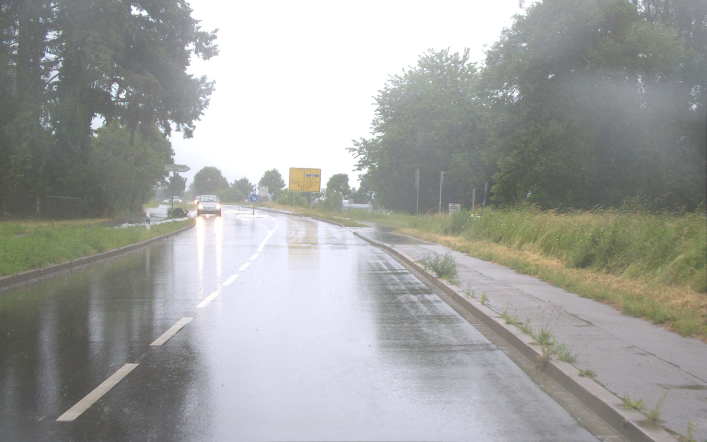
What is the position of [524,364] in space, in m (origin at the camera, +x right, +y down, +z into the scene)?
(1.61, 1.37, 11.70)

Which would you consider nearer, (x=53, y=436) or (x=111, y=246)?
(x=53, y=436)

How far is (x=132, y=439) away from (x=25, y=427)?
982 mm

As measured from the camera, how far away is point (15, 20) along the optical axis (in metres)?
54.3

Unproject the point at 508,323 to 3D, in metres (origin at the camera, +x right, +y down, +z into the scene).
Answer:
(1.78, 1.21, 14.29)

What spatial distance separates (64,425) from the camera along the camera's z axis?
856 cm

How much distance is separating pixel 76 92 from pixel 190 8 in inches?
265

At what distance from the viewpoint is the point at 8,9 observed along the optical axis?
65.1m

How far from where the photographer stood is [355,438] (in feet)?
26.6

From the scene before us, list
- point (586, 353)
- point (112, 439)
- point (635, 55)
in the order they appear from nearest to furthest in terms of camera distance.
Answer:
point (112, 439) → point (586, 353) → point (635, 55)

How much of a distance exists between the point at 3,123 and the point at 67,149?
8764 millimetres

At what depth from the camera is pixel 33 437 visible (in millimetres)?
8176

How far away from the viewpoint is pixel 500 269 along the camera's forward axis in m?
25.6

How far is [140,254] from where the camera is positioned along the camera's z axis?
124 feet

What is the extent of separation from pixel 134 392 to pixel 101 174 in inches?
2099

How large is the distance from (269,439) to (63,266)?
1793 cm

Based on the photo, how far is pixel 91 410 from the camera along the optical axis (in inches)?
365

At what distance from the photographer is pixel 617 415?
863cm

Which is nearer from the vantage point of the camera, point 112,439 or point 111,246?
point 112,439

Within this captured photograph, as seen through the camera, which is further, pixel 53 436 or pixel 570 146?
pixel 570 146

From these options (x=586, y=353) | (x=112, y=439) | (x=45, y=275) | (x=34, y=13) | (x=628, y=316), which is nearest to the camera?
(x=112, y=439)

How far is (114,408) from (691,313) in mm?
8616

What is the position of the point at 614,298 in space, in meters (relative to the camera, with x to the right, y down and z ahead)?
(3.67, 1.14, 17.61)
